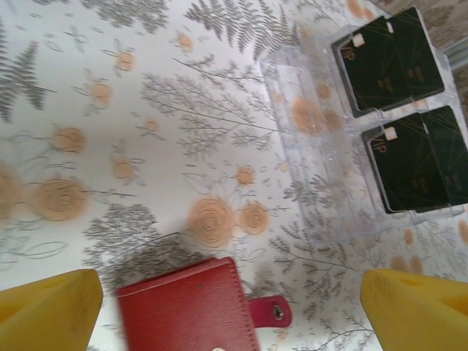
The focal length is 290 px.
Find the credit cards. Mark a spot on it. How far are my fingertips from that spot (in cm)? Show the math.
Where the fingertips would meet: at (241, 280), depth ≈ 9.4 cm
Credit cards: at (383, 66), depth ≈ 27.3 cm
Forward = object depth - fingertip depth = 27.3 - 9.4 = 17.9 cm
Right of the fingertips ≈ 14.0 cm
Down from the fingertips ≈ -14.0 cm
Straight-line distance = sqrt(forward^2 + right^2 + down^2) = sqrt(17.9^2 + 14.0^2 + (-14.0)^2) = 26.7 cm
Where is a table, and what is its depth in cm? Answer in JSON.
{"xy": [110, 145], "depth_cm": 20.0}
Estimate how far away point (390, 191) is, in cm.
27.3
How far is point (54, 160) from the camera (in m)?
0.180
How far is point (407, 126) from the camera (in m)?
0.262
